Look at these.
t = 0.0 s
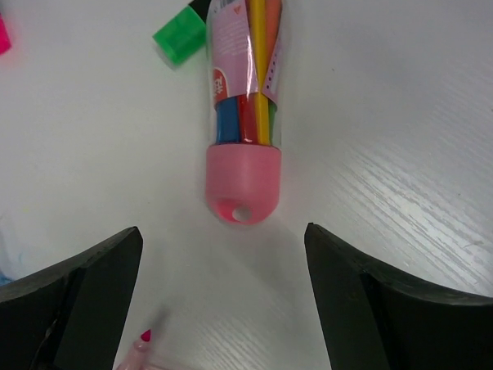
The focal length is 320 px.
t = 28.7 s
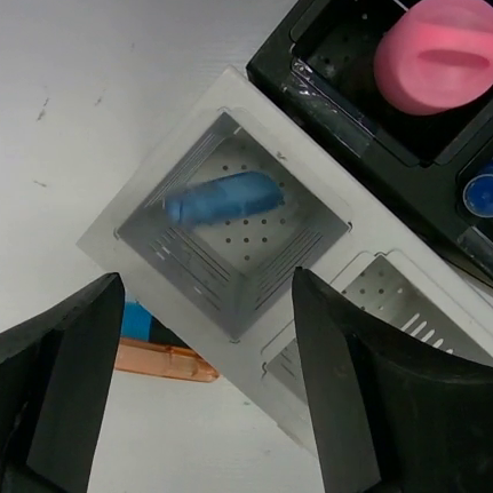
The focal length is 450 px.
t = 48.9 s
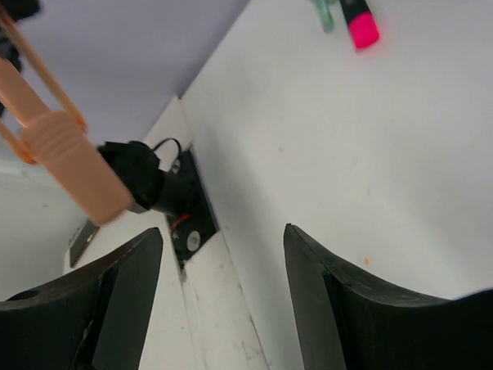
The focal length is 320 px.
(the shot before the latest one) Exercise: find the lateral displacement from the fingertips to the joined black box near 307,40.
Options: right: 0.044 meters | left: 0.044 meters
right: 0.044 meters
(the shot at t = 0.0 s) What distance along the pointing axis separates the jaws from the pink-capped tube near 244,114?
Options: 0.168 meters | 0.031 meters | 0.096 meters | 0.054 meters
0.054 meters
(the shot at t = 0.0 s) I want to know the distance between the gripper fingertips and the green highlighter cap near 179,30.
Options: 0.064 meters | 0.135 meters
0.135 meters
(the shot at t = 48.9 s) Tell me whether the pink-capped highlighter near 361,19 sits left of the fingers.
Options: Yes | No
No
